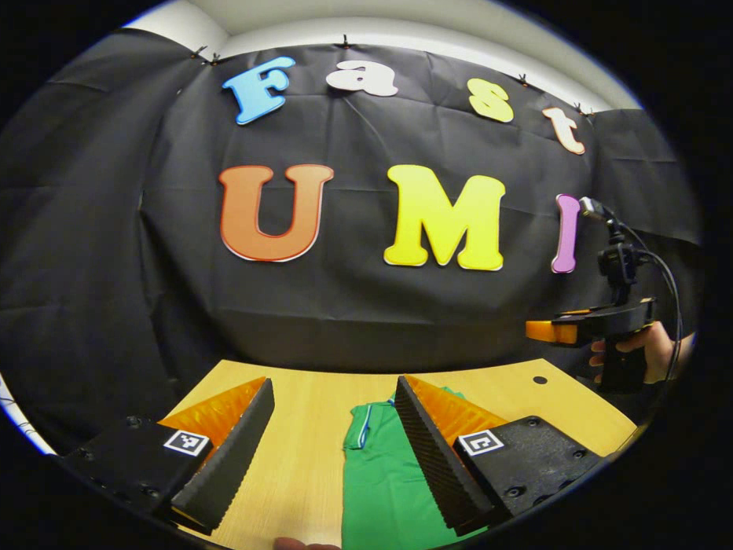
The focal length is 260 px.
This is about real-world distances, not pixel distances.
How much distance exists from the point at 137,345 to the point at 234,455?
722mm

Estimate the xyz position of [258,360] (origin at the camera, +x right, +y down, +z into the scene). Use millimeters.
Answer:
(-299, 272, 618)

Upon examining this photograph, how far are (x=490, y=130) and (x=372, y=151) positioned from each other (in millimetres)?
416

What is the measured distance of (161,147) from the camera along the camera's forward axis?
17.90 inches

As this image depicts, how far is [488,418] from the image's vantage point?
8.8cm

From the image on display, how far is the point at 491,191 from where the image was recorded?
1.980ft

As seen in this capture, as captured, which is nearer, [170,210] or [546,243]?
[170,210]

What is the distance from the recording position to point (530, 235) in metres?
0.623

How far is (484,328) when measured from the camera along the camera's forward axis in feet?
2.158

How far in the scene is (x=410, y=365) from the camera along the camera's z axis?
657 mm

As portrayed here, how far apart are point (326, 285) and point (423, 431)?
0.529 m

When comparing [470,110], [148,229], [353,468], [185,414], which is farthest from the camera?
[470,110]

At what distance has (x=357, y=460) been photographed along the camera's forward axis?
307mm

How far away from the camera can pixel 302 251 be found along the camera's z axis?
589mm

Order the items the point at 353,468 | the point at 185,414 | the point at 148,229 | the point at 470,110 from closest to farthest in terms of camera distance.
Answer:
the point at 185,414 < the point at 353,468 < the point at 148,229 < the point at 470,110

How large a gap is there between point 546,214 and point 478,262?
1.002ft

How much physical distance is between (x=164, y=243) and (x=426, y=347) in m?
0.784

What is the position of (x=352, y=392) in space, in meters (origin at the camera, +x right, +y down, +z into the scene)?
(-0.027, 0.311, 0.529)

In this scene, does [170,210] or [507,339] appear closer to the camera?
[170,210]

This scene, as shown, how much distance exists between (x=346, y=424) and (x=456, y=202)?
0.637 m

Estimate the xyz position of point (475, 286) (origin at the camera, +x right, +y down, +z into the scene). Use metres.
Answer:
(0.297, 0.033, 0.636)

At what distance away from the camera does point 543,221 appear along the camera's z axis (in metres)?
0.606
